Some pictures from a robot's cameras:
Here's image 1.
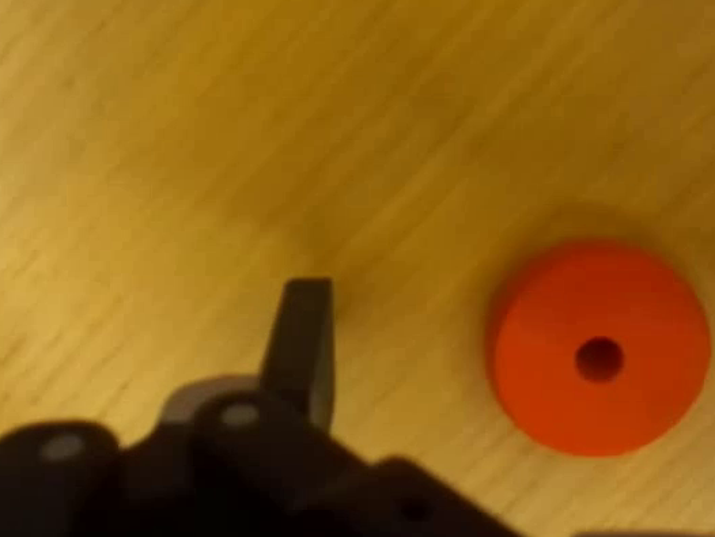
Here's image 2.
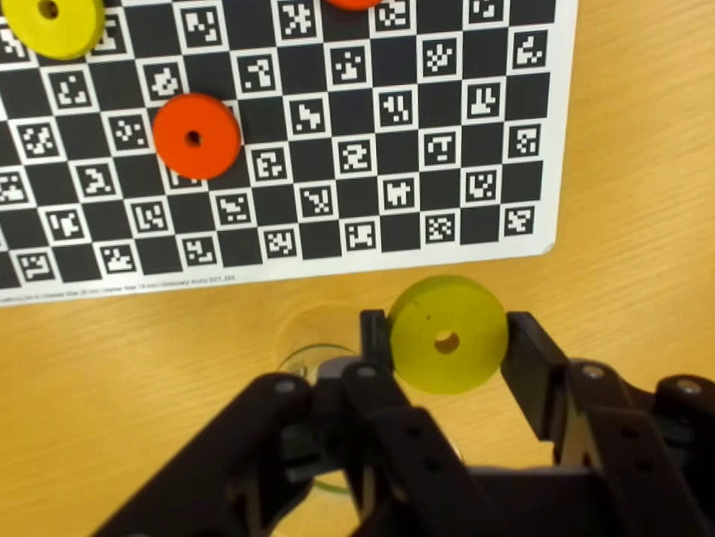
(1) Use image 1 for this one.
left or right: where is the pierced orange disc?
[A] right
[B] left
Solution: A
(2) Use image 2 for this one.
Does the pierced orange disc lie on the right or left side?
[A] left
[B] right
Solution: A
